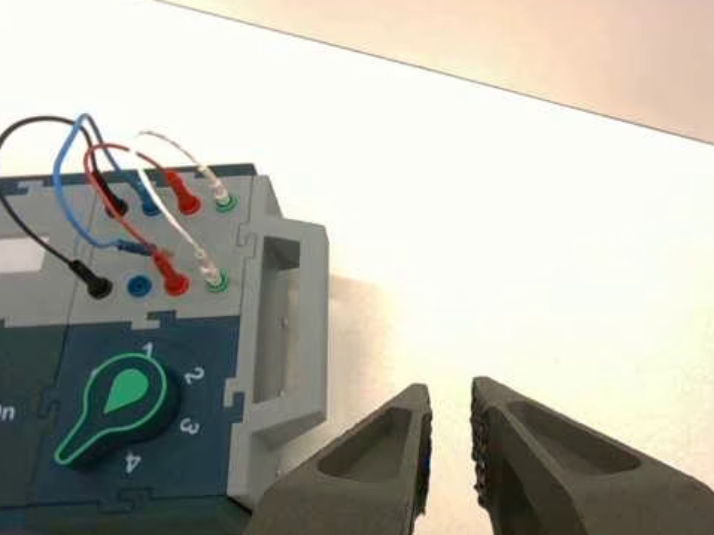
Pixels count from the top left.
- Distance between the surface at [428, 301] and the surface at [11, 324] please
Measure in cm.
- Somewhere around 26 cm.
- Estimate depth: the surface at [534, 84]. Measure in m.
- Its depth is about 0.54 m.
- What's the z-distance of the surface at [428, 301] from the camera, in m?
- I'd say 0.45 m.
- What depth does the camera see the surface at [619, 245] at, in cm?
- The depth is 46 cm.
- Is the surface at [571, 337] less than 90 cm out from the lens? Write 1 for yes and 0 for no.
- 1
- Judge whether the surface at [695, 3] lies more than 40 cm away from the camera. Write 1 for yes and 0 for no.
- 1
